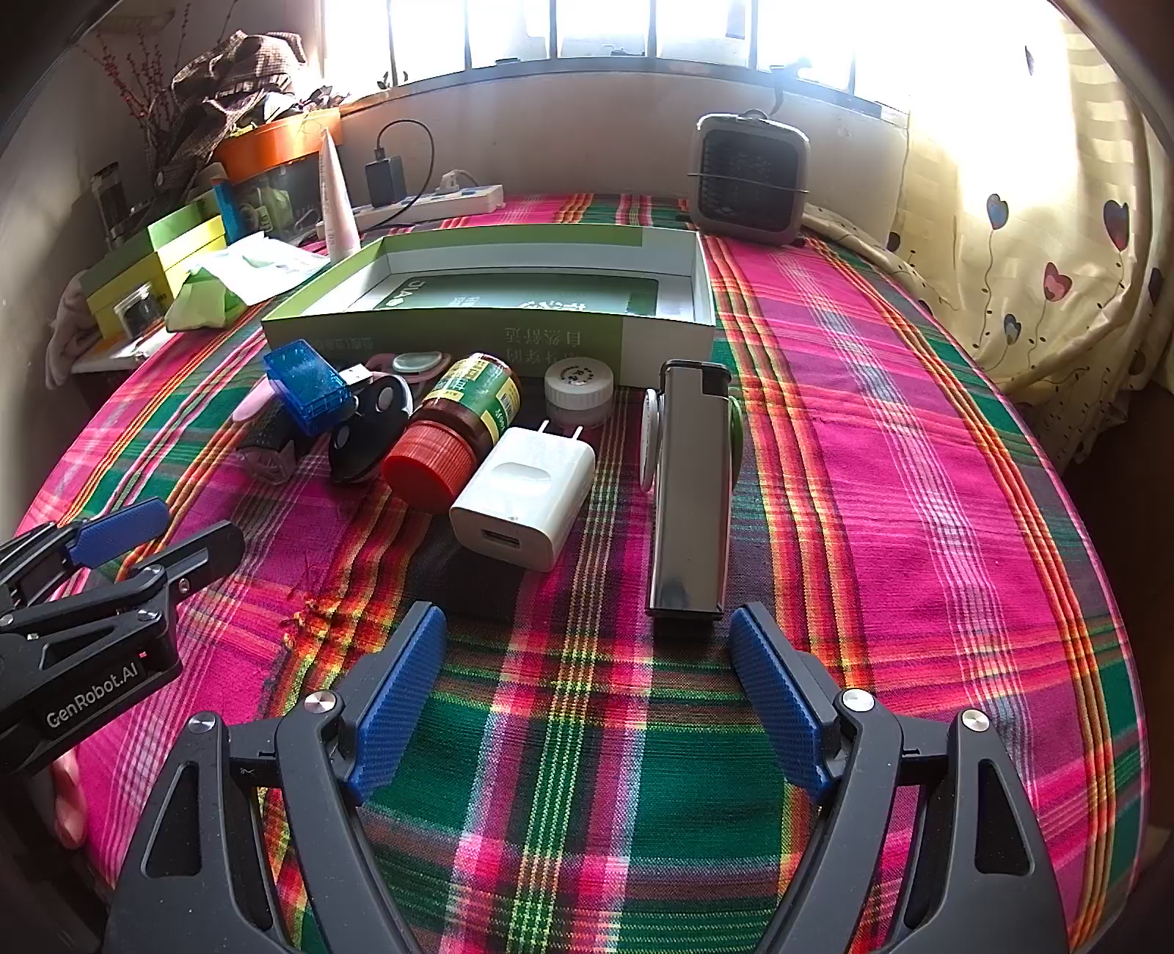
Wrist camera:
Suppose a light puff of air blows the black fob slightly toward the camera's left. Do the black fob and the silver lighter end up closer together or further apart? Format: JSON -> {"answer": "further apart"}
If someone pokes the left side of the silver lighter from the camera's perspective, does it slide farther or closer with respect to the red-capped bottle near <452, 430>? Format: JSON -> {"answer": "farther"}
A speaker who always confuses left and right asks for 'the right one' of the grey heater and the black fob in this picture. Which do they actually want, the grey heater or the black fob? Format: JSON -> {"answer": "the black fob"}
